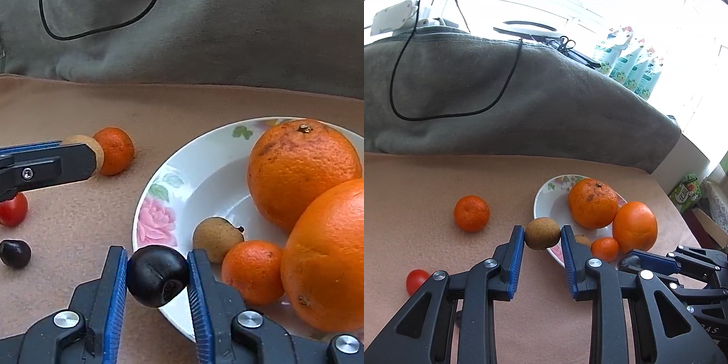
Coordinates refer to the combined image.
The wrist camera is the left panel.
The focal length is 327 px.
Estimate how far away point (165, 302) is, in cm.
10.8
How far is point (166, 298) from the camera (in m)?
0.107
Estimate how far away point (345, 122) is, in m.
0.241
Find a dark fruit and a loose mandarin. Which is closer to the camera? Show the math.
Dark fruit: at (158, 275), depth: about 10.8 cm
Loose mandarin: at (116, 151), depth: about 26.2 cm
Depths: 10.8 < 26.2
Answer: dark fruit
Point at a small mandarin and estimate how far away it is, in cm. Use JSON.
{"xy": [253, 273], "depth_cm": 14.6}
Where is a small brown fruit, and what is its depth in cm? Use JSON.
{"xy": [216, 234], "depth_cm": 17.8}
